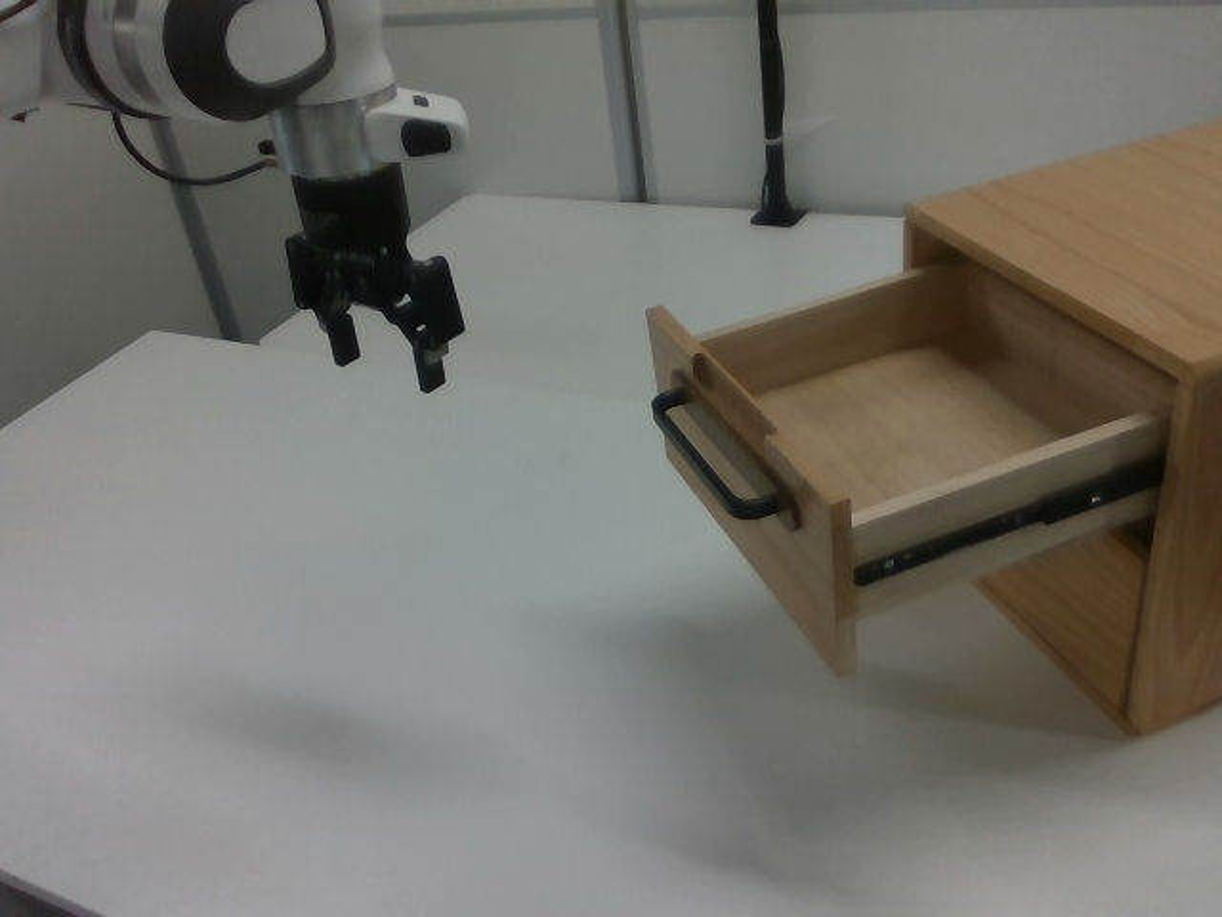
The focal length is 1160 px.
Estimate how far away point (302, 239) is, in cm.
86.3
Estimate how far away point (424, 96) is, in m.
0.797
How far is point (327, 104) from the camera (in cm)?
73.7
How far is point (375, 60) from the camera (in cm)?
75.0
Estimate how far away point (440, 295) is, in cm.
81.0
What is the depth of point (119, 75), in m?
0.670
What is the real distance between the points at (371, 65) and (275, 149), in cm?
8.8
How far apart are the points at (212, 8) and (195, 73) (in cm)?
3.6
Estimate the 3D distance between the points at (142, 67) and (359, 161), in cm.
14.9
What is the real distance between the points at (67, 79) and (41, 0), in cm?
4.4
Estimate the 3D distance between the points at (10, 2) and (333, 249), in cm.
23.4
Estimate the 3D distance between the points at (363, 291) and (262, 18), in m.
0.216
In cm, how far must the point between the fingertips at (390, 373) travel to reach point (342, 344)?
4.7
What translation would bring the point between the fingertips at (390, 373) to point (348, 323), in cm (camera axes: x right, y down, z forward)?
-3.5, -3.9, 1.1
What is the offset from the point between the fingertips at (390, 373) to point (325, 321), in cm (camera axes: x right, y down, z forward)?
-4.9, -3.9, -0.5
